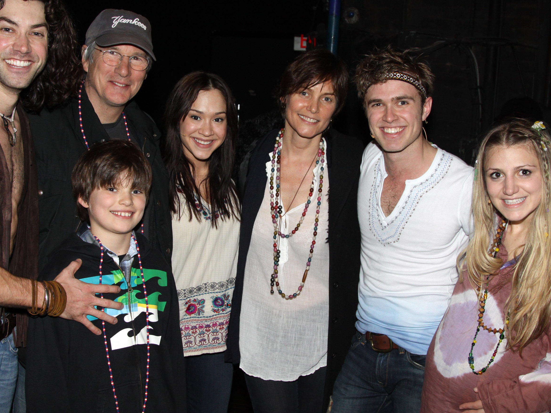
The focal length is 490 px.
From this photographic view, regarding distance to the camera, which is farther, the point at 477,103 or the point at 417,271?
the point at 477,103

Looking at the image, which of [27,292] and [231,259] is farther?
[231,259]

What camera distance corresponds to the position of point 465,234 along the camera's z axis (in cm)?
212

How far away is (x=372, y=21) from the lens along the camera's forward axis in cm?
503

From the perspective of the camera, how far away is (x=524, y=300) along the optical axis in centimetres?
170

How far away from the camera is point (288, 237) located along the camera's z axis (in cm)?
236

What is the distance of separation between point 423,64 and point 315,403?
168 cm

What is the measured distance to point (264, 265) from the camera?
2357 mm

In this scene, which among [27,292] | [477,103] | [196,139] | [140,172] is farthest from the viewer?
[477,103]

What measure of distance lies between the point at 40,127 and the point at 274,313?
1.35m

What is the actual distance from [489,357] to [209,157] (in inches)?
58.3

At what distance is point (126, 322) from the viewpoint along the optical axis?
1877mm

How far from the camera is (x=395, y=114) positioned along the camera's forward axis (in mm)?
2159

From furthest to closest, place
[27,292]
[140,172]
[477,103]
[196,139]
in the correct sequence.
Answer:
[477,103] > [196,139] > [140,172] > [27,292]

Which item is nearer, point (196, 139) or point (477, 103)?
point (196, 139)

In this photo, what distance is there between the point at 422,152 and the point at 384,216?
332 mm

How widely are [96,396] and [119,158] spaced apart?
92 cm

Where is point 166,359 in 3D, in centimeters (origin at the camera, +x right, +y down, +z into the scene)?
(-44, 61, 194)

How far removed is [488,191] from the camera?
187 cm

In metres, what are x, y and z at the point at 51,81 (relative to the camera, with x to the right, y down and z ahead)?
(-0.99, -0.55, 2.09)

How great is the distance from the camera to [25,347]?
1896 millimetres

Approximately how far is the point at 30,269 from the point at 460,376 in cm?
169

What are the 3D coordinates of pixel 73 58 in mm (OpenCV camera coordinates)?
(-912, -667, 2156)
